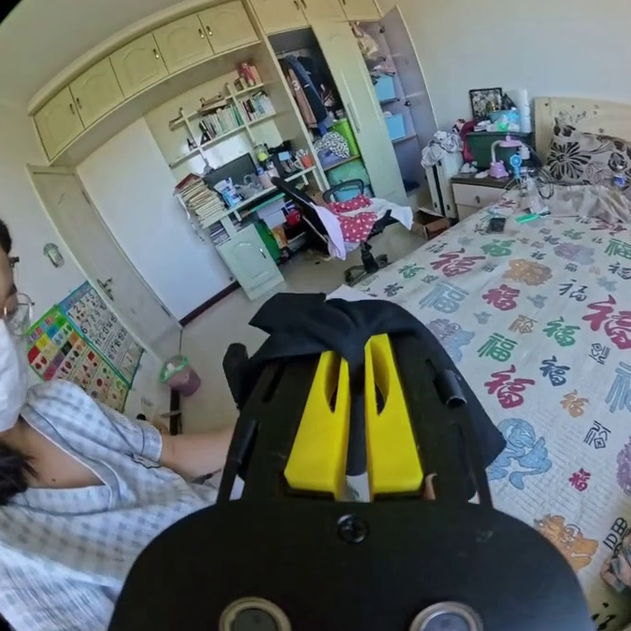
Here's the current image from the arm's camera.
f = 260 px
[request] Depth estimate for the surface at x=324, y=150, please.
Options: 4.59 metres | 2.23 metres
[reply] 2.23 metres
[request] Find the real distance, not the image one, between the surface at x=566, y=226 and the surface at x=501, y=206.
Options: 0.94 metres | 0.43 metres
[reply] 0.43 metres
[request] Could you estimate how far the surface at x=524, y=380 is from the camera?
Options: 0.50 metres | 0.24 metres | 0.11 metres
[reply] 0.50 metres
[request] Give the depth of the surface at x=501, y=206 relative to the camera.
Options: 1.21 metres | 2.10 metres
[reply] 1.21 metres
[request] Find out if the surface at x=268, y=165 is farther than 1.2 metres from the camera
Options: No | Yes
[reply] Yes
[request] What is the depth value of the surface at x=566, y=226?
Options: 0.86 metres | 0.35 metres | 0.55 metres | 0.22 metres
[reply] 0.86 metres
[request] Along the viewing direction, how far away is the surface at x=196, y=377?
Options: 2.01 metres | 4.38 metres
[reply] 2.01 metres
